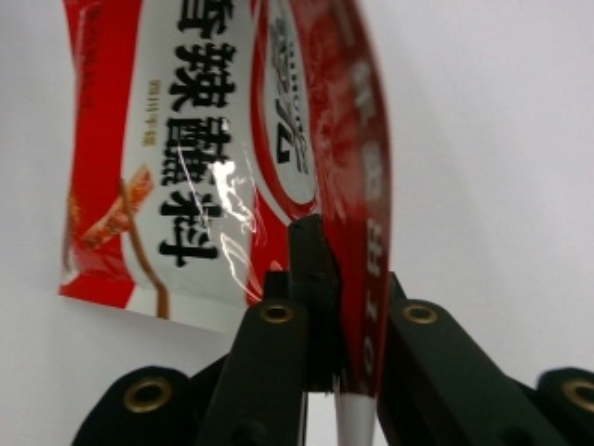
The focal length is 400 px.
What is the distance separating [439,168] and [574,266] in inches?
3.81

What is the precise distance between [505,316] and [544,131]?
131 mm

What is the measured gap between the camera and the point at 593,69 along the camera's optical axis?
29.2cm

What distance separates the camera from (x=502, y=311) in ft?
0.730

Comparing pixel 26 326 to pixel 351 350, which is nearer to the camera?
pixel 351 350

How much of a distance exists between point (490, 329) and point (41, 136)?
26.9 cm

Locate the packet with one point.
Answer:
[203,158]

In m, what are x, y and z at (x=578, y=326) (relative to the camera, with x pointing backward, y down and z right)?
(-0.226, 0.058, 0.157)

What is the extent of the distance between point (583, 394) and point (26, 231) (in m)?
0.233

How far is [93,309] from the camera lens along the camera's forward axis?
0.196 metres

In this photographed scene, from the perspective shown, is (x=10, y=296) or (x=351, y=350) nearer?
(x=351, y=350)

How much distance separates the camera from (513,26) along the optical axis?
296mm

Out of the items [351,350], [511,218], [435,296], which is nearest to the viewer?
[351,350]

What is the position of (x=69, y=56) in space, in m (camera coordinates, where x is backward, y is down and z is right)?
(-0.239, -0.100, -0.137)

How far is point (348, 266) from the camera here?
0.263ft

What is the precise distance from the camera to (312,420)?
0.192 metres

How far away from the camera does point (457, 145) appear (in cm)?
25.5

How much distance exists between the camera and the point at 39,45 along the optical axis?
0.784ft
